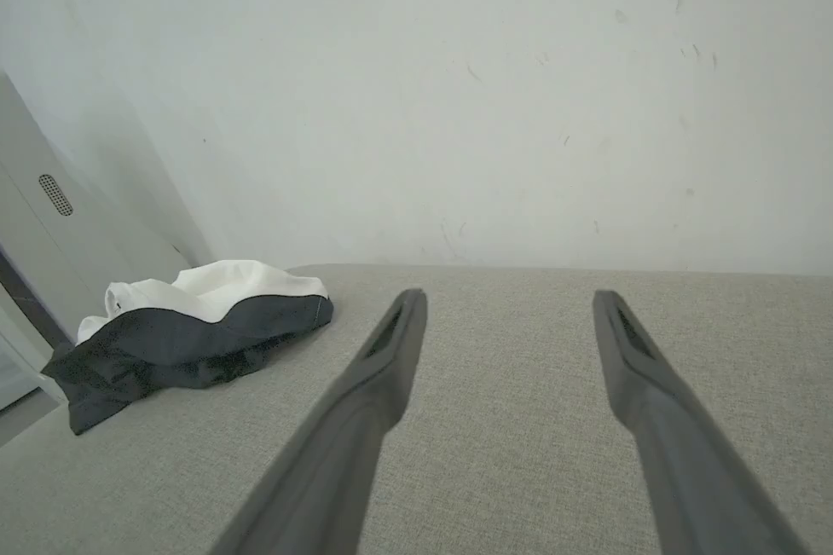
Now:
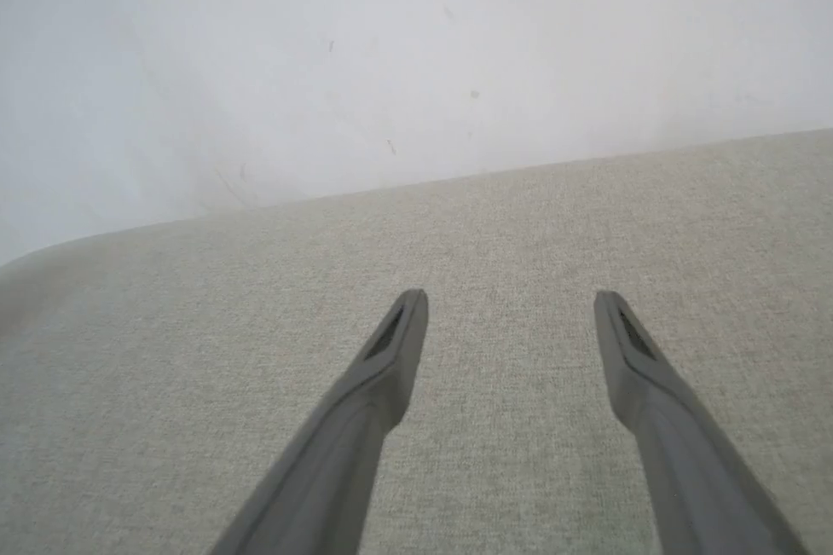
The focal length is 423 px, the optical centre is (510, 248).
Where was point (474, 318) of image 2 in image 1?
[754, 448]
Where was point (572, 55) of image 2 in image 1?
[802, 170]
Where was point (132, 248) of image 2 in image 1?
[392, 290]
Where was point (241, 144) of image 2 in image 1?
[466, 207]
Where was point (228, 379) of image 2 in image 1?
[527, 449]
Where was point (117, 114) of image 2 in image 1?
[376, 170]
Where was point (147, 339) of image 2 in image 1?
[440, 389]
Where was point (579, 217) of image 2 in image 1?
out of view
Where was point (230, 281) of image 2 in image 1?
[497, 348]
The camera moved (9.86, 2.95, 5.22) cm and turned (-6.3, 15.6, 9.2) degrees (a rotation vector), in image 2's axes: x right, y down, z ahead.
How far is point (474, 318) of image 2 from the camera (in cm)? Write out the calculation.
In image 1: (754, 448)
Lens distortion: small
With the camera's turn undone = (754, 448) rotated by (6.3, -15.6, -9.2) degrees = (633, 349)
Disparity in x = 633 - 474 = 159 px
Pixels from centre = 633 - 510 = 123 px
Depth = (focal length · move right - pixels from centre · move ahead) / disparity = (423 · 9.86 - 123 · 5.22) / 159 = (4170.78 - 642.06) / 159 = 3528.72 / 159 = 22.2 cm
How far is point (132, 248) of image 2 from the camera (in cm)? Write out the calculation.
In image 1: (392, 290)
Lens distortion: too large to triangulate
Depth by eye ≈ 39.6 cm
